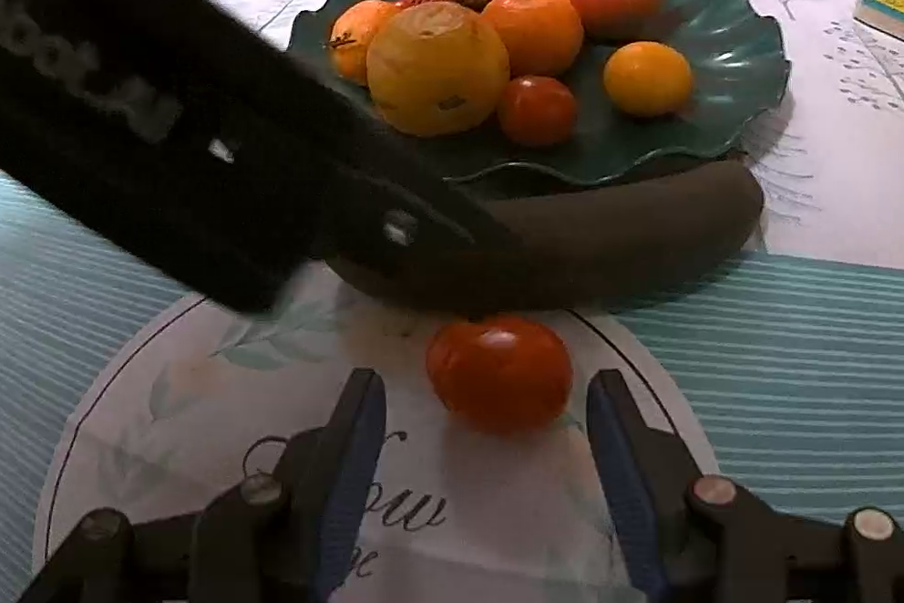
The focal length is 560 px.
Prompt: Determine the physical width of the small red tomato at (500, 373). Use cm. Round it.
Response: About 3 centimeters.

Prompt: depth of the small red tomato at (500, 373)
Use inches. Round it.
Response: About 5 inches.

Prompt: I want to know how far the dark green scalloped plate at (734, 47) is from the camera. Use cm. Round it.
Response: About 24 centimeters.

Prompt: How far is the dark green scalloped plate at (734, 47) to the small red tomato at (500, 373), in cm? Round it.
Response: About 21 centimeters.

